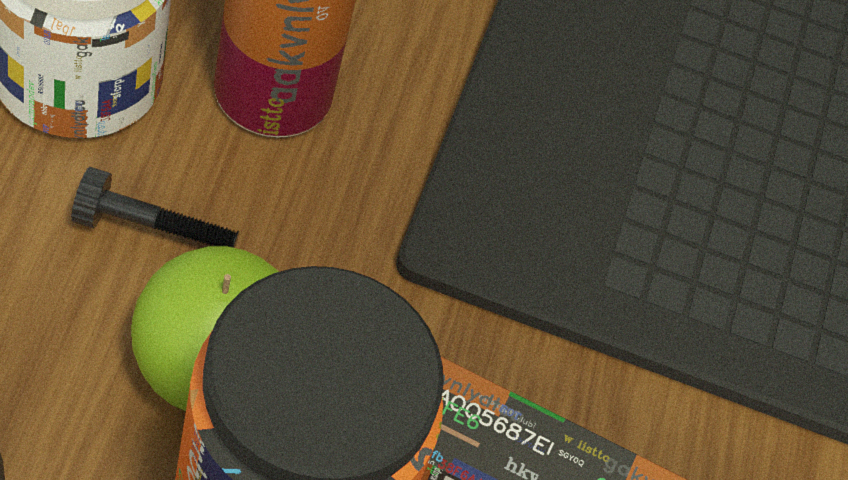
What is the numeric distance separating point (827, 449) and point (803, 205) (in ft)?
0.380

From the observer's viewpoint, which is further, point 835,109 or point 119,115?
point 835,109

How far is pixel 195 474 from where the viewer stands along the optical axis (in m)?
0.575

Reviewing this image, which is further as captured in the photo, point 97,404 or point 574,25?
point 574,25

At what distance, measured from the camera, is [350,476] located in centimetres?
53.7

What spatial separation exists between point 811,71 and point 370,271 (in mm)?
243

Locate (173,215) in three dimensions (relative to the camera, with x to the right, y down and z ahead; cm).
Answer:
(-10.3, -1.0, 73.1)

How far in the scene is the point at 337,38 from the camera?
2.409ft

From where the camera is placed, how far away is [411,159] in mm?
788

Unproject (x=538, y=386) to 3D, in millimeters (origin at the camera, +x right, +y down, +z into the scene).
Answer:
(47, 61, 738)

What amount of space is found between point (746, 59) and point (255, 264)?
287 millimetres

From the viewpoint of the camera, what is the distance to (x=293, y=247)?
0.752 metres

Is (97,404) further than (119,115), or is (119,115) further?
(119,115)

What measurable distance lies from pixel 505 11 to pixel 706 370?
7.84 inches

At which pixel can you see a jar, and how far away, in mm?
[314,384], 549 mm

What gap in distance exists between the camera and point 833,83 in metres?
0.842

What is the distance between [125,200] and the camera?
730mm

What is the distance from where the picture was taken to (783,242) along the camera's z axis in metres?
0.786
